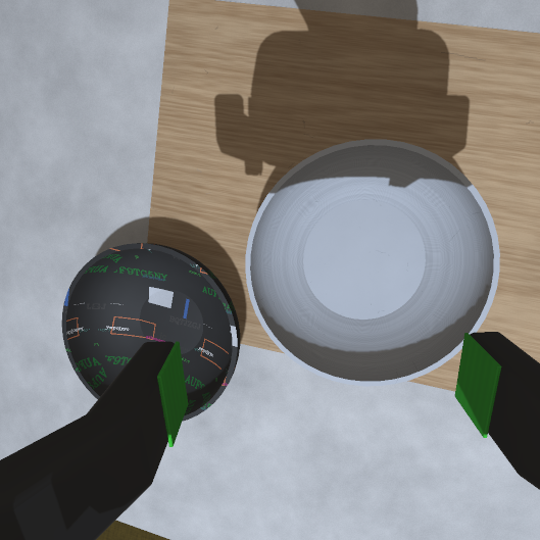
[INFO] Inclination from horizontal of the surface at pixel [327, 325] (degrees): 40 deg
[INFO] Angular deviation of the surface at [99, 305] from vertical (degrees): 47 deg
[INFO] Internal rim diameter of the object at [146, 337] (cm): 13.3 centimetres
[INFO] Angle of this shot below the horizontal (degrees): 76 deg
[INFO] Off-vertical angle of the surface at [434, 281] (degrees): 52 deg
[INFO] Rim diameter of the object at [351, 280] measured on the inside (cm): 15.1 centimetres
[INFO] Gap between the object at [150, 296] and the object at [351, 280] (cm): 1.9 centimetres
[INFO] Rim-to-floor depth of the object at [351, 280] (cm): 4.6 centimetres
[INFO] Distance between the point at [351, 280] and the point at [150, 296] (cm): 16.8 centimetres
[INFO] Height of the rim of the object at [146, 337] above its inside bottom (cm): 4.0 centimetres
